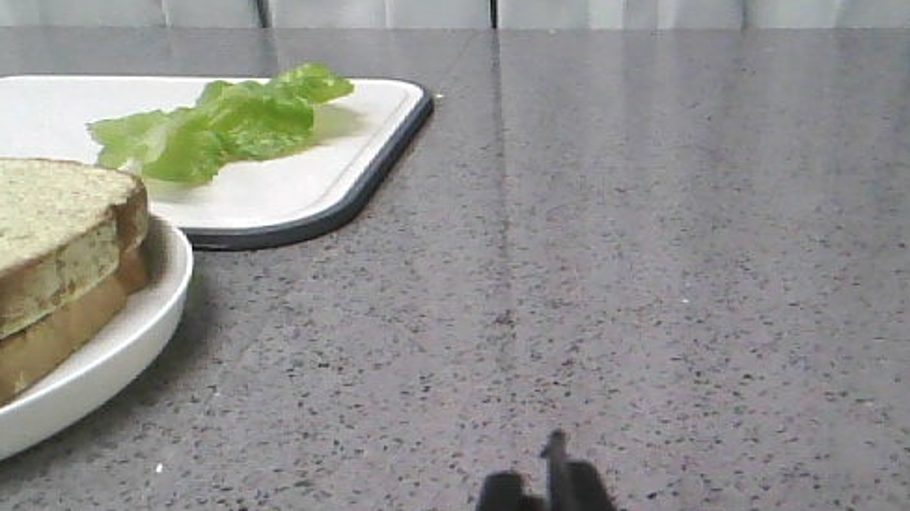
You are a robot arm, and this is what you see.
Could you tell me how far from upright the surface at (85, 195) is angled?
89 deg

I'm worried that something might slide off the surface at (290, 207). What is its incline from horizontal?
2 deg

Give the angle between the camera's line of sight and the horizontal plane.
25 deg

